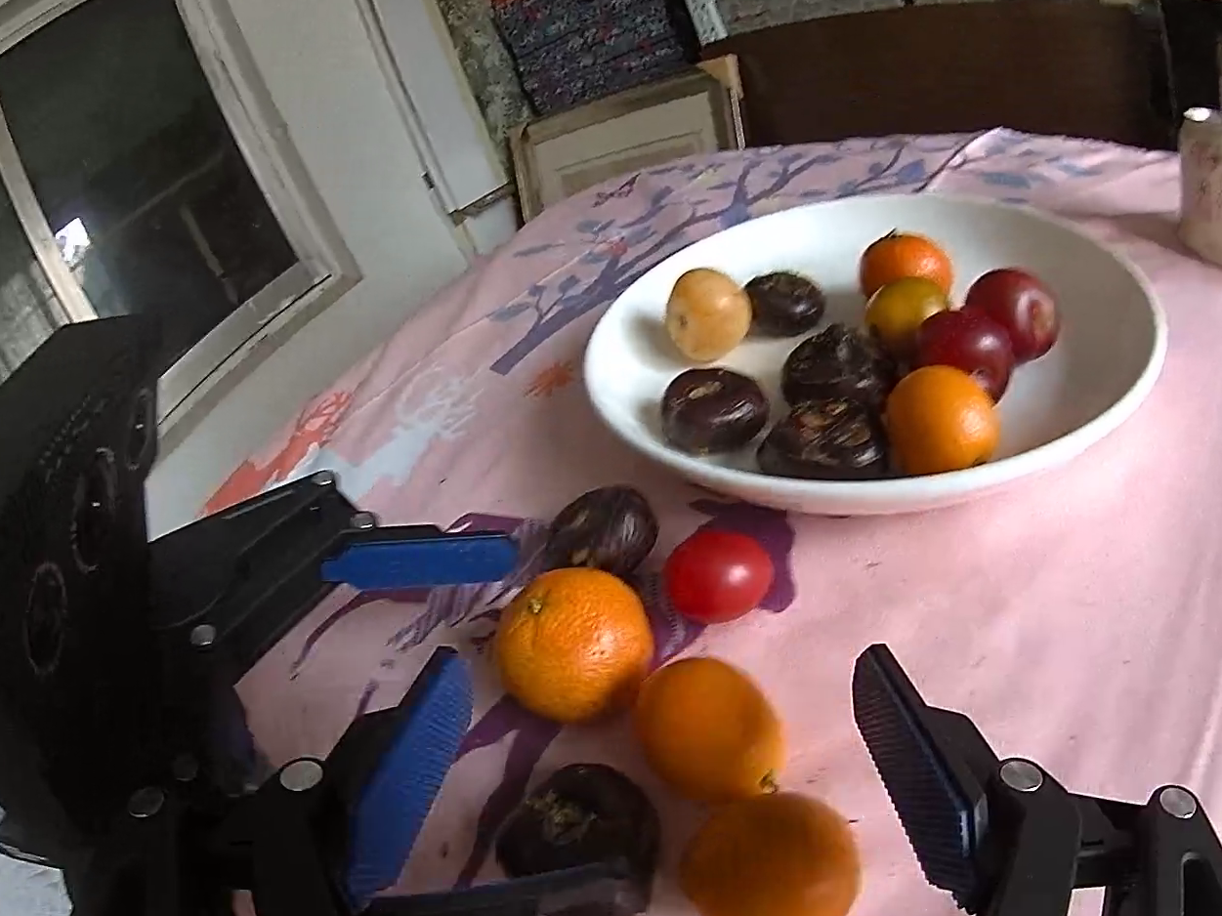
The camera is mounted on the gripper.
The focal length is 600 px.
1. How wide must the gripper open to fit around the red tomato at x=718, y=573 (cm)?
It's about 3.2 centimetres across.
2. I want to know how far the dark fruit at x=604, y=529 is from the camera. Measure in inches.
Looks like 8.1 inches.
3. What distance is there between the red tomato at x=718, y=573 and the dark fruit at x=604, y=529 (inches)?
The distance is about 1.9 inches.
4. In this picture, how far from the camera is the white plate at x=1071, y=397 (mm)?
188 millimetres or so.
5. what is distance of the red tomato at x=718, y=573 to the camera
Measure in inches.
I'd say 6.9 inches.
